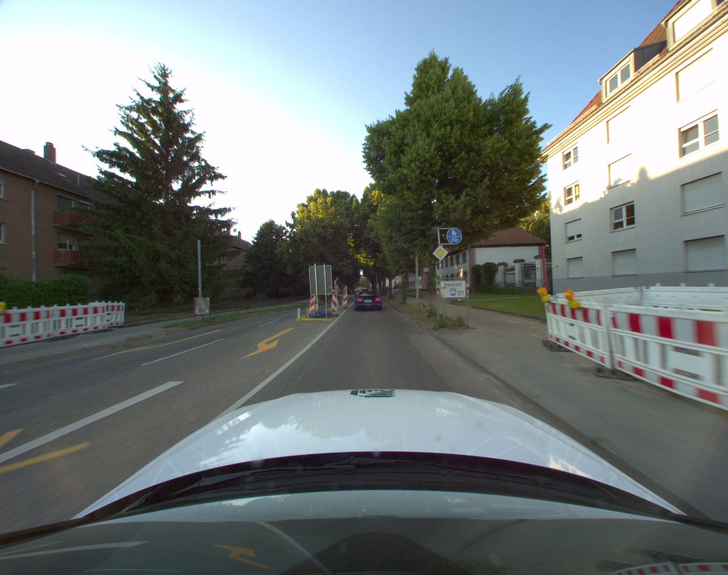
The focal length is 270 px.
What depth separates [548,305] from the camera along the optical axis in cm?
610

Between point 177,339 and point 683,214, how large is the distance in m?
22.5

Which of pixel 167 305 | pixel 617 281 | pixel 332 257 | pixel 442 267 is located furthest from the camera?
pixel 442 267

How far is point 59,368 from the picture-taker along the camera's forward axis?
5.82 meters

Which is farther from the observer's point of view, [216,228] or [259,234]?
[259,234]

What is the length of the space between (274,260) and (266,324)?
3040 cm

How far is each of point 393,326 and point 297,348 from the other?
4.65 meters

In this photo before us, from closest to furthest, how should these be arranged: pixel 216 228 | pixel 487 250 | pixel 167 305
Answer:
pixel 167 305
pixel 216 228
pixel 487 250

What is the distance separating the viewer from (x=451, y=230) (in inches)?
386

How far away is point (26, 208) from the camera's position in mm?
17682

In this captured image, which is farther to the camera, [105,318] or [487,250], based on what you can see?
[487,250]

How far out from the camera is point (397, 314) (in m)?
15.5

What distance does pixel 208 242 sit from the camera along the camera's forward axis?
2300 cm

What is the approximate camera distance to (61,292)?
48.5 feet

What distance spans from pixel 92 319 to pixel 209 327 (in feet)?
12.8

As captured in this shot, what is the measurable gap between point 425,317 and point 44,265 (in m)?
25.6

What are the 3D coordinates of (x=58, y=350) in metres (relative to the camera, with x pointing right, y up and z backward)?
(-7.99, -1.63, -7.01)

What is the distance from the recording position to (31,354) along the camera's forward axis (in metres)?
6.65

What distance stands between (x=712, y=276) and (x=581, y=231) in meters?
8.07

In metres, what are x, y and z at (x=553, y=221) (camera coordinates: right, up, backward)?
(14.97, 5.18, -22.12)

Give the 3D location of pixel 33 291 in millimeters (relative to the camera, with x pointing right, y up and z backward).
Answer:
(-17239, -306, -13990)

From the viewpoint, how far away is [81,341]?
8.41 metres
